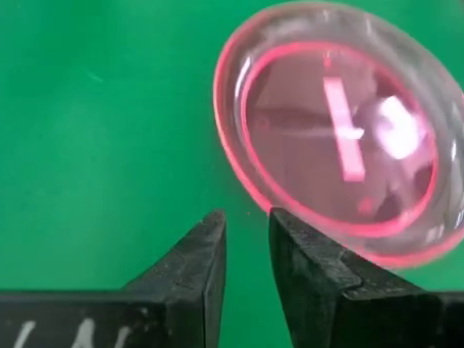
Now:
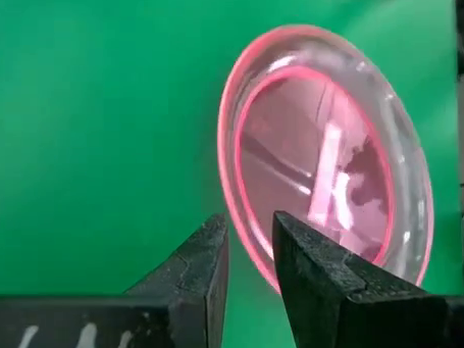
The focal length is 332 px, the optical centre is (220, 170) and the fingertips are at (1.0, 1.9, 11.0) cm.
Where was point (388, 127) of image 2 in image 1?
[386, 56]
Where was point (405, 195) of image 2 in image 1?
[435, 107]
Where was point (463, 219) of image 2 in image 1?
out of view
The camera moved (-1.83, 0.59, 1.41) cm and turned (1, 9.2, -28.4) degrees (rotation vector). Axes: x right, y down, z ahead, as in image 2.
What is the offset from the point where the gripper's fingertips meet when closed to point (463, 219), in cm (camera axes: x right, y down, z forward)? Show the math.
Match in image 1: out of view, so can't triangulate
Depth by eye ≈ 24.8 cm
Right of the camera ≈ 18.5 cm
Down from the camera ≈ 3.7 cm
From the fingertips = (right, down, depth) - fingertips = (18.5, 3.7, 24.8) - (1.0, 1.9, 11.0) = (17.5, 1.8, 13.8) cm
If I closed now, would that point be between the fingertips? no
